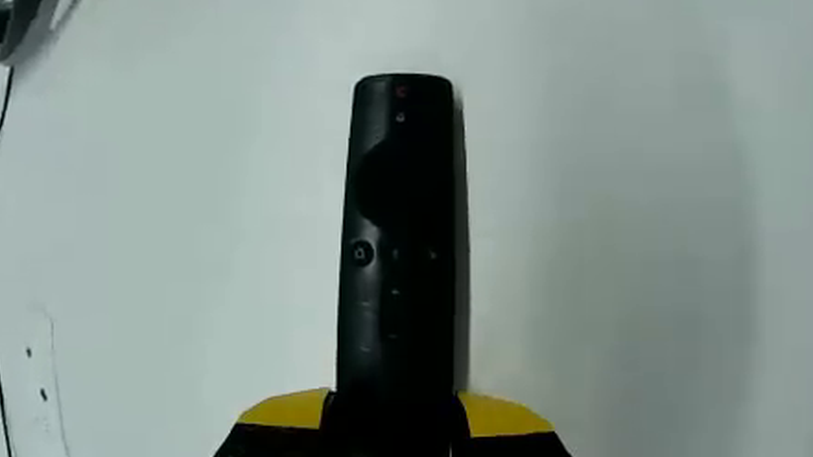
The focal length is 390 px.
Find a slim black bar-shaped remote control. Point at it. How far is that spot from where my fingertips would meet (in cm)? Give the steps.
Where the fingertips would meet: pixel (389, 348), depth ≈ 12.4 cm
Slim black bar-shaped remote control: pixel (397, 306), depth ≈ 11.1 cm
Forward = object depth - fingertip depth = 11.1 - 12.4 = -1.3 cm
Right of the fingertips ≈ 0.3 cm
Down from the fingertips ≈ -1.9 cm
Distance = √(forward² + right² + down²) = √((-1.3)² + 0.3² + (-1.9)²) = 2.3 cm
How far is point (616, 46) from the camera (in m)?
0.139
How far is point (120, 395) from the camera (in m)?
0.148
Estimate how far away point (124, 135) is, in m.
0.181
